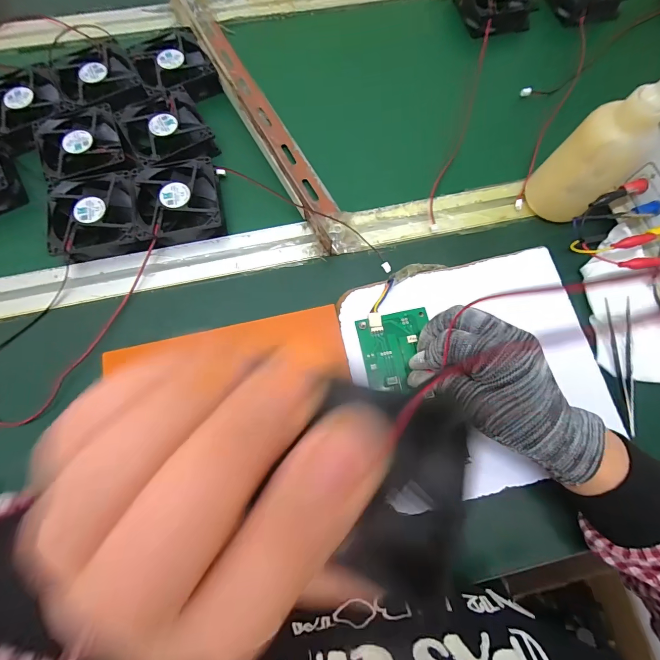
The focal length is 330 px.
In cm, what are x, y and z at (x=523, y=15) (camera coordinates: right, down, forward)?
(24.6, -40.1, 42.5)

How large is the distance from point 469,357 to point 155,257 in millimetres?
295

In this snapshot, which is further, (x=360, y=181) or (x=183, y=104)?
(x=360, y=181)

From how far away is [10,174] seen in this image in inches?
13.69

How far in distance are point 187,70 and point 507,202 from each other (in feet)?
1.256

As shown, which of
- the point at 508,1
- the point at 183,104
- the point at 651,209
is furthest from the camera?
the point at 508,1

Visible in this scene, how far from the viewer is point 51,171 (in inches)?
13.01

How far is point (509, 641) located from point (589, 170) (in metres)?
0.347

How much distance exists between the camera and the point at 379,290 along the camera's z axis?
1.004 ft

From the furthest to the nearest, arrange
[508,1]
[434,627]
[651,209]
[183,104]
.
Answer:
[508,1]
[183,104]
[651,209]
[434,627]

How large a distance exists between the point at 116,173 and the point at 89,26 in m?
0.228

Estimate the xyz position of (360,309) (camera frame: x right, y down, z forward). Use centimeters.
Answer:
(2.8, -1.9, 30.1)

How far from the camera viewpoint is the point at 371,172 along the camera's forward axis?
54.8 centimetres

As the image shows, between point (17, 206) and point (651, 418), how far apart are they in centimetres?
65.9

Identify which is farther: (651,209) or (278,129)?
(278,129)

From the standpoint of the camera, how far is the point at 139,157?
1.107 feet

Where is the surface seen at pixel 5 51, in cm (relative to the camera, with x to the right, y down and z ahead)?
(-38.0, -32.5, 39.0)

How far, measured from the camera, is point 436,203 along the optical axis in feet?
1.164

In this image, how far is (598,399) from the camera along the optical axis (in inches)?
11.43

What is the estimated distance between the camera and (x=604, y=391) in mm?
288

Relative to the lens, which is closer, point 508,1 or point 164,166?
point 164,166

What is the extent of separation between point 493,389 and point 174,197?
12.85 inches

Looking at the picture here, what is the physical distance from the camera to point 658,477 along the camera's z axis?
0.235 meters
